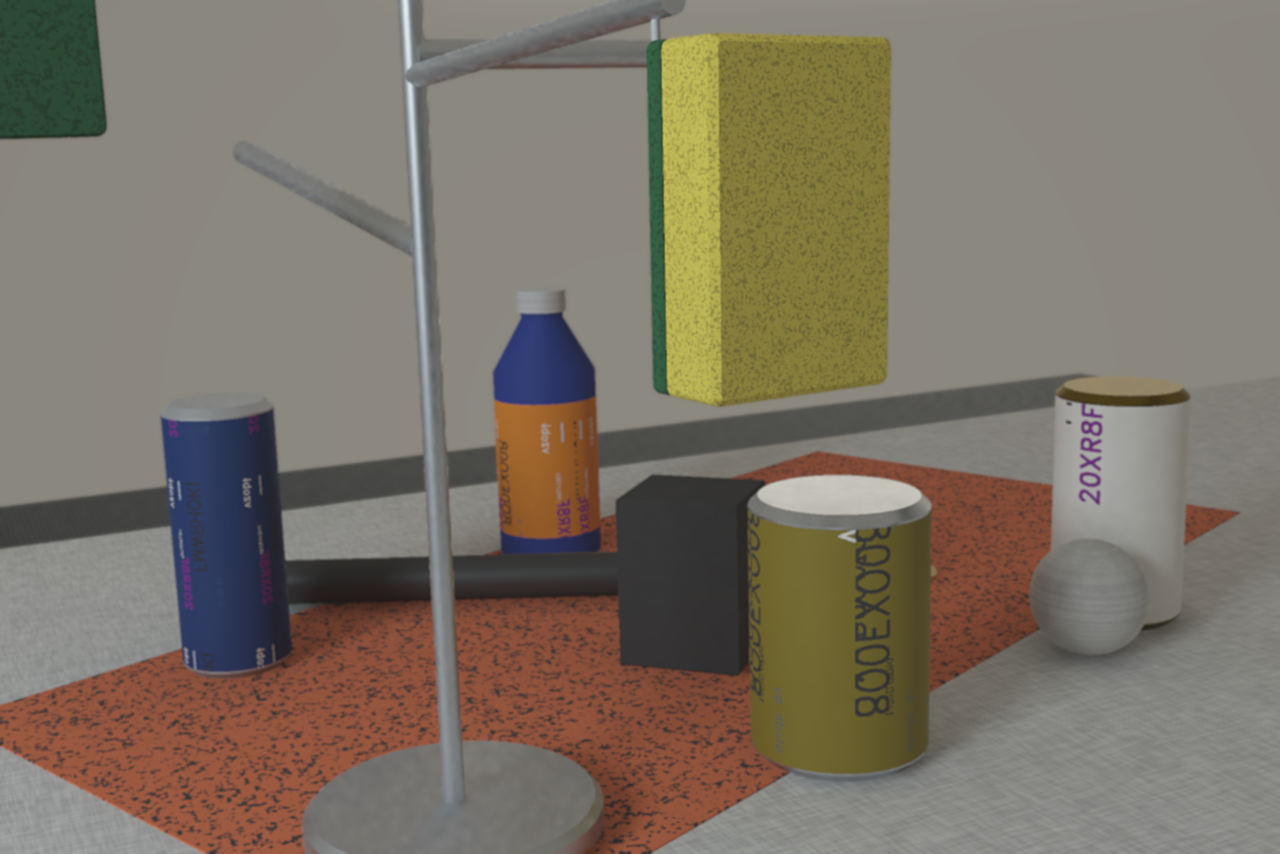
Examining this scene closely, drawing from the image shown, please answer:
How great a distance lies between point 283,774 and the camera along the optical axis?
24.17 inches

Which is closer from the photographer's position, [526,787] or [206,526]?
[526,787]

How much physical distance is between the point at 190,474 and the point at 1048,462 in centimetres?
68.3

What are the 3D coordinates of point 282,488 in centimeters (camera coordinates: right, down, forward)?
(-120.7, 20.8, 501.3)

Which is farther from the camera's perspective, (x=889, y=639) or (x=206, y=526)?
(x=206, y=526)

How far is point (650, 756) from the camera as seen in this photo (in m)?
0.62

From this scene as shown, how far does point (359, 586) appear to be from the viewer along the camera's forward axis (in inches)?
32.40

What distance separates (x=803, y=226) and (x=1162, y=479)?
421mm

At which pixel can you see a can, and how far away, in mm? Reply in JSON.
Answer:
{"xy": [1125, 476], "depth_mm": 738}

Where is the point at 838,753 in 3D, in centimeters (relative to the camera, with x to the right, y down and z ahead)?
(7.8, 12.9, 58.6)

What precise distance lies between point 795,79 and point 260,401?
0.41m

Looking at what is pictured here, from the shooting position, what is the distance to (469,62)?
46.4 centimetres

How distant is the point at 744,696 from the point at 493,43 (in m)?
0.35

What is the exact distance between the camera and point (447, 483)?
0.53 m

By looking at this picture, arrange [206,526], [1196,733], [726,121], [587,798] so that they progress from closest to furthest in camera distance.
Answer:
1. [726,121]
2. [587,798]
3. [1196,733]
4. [206,526]

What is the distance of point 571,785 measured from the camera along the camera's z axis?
22.20 inches

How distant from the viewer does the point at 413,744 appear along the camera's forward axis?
64.1cm

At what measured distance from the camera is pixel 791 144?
0.38m

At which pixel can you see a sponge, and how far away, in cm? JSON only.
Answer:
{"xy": [768, 214], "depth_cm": 38.1}
